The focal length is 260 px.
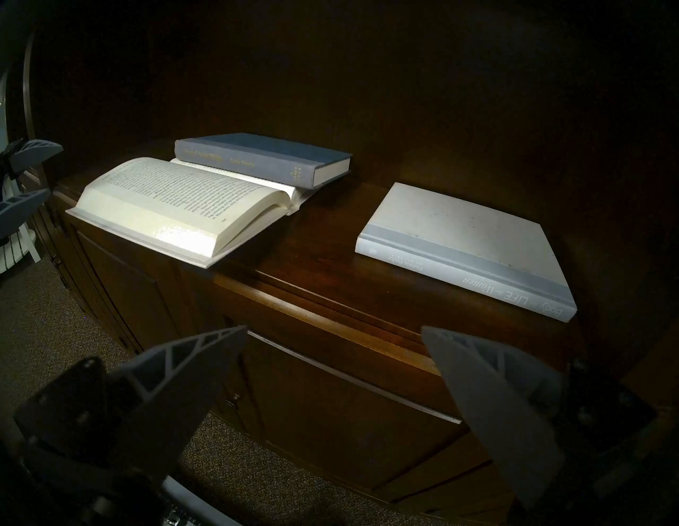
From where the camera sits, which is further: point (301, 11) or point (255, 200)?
point (301, 11)

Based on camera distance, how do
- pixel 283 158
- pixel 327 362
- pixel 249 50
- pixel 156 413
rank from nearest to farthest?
pixel 156 413
pixel 327 362
pixel 283 158
pixel 249 50

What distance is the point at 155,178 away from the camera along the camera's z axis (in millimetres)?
286

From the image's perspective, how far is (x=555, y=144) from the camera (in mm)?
302

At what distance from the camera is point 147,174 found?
293 mm

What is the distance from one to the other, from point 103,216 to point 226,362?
0.278m

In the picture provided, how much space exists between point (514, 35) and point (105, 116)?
2.487 feet

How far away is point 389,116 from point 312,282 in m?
0.297

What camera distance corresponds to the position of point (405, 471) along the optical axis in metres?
0.373

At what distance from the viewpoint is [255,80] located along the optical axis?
428mm

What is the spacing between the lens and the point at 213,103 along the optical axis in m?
0.488

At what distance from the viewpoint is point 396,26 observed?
0.306 meters

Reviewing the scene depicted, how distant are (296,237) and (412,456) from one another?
0.338 metres

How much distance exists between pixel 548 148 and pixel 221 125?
589 mm

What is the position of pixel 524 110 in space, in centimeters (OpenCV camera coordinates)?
(25.7, -20.4, 30.0)

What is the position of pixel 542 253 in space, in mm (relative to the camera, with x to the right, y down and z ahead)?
(259, -10, 293)

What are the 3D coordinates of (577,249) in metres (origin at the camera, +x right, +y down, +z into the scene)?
(0.342, -0.016, 0.312)

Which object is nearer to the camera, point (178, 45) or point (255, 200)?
point (255, 200)

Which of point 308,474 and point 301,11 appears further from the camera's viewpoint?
point 308,474

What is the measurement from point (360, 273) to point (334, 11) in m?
0.387

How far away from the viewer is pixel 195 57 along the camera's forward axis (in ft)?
1.449

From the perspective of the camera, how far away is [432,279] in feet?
0.869

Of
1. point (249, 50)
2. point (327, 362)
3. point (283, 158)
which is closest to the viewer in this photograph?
point (327, 362)
